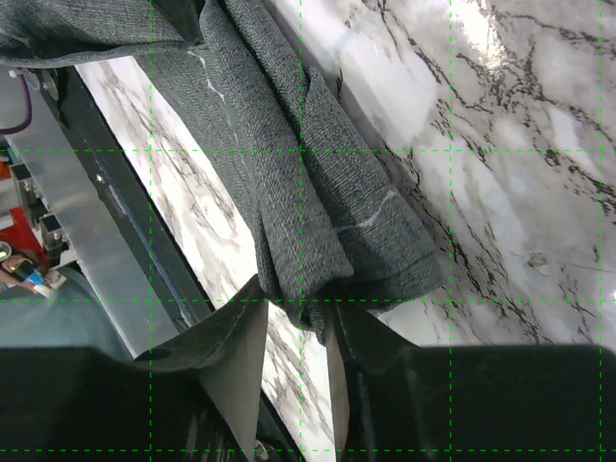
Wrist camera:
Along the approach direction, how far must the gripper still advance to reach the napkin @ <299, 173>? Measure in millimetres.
21 millimeters.
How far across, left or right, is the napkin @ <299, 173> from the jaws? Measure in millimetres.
2 millimeters to the right.
